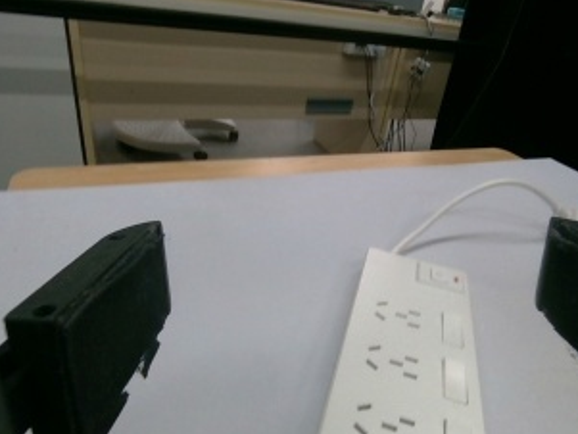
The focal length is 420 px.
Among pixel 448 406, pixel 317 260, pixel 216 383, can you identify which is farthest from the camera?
pixel 317 260

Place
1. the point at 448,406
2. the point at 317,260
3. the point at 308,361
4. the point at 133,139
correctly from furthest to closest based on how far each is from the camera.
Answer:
the point at 133,139, the point at 317,260, the point at 308,361, the point at 448,406

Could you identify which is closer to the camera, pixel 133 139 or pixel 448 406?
pixel 448 406

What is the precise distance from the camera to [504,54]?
1390 mm

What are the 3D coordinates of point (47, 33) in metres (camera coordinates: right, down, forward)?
(-0.697, -0.530, 1.222)

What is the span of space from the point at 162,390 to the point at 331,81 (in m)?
1.517

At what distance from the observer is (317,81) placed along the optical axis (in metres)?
1.589

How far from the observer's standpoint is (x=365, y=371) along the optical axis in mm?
244

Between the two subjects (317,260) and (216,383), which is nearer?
(216,383)

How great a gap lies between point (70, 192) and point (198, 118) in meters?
1.150

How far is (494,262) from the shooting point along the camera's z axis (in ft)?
1.325

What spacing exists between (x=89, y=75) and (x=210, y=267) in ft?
4.034

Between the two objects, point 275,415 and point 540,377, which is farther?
point 540,377

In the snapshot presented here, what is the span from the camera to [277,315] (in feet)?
1.017

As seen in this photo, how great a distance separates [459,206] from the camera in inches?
19.75

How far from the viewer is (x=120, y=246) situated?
8.2cm

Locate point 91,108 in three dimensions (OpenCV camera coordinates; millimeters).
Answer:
(-645, -356, 1386)

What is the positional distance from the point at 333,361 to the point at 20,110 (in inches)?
54.93

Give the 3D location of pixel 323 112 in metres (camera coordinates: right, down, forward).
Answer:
(0.141, -0.421, 1.667)

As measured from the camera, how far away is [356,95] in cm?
167.3

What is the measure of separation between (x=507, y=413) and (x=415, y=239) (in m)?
0.198

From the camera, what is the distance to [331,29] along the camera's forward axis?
131.1 centimetres

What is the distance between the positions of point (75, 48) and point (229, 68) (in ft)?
1.552
